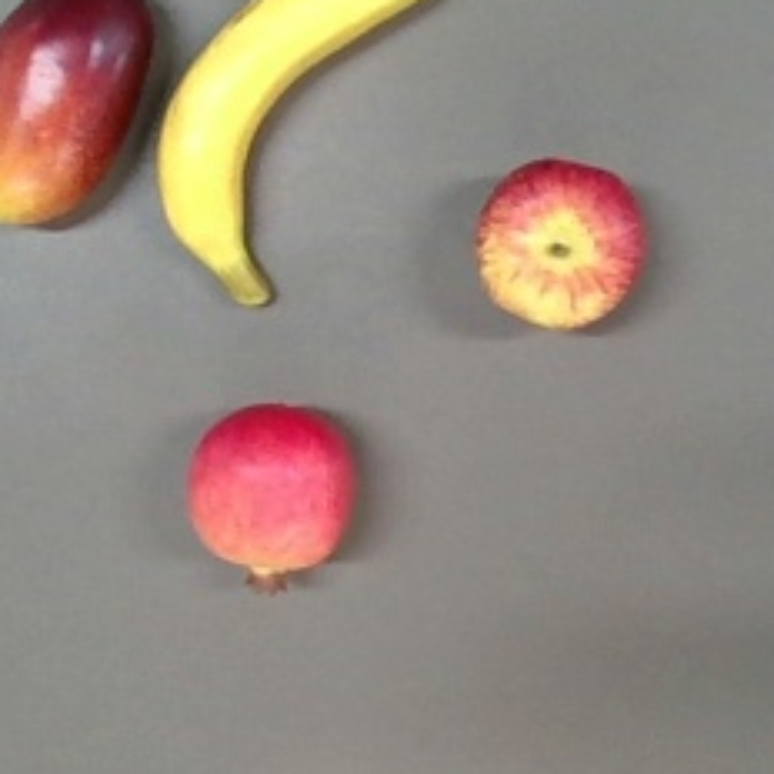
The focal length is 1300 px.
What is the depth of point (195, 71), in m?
0.574
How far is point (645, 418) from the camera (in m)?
0.625
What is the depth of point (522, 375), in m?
0.625
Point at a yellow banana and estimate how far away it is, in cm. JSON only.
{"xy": [278, 71], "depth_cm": 57.4}
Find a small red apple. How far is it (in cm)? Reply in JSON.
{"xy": [562, 241], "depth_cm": 55.2}
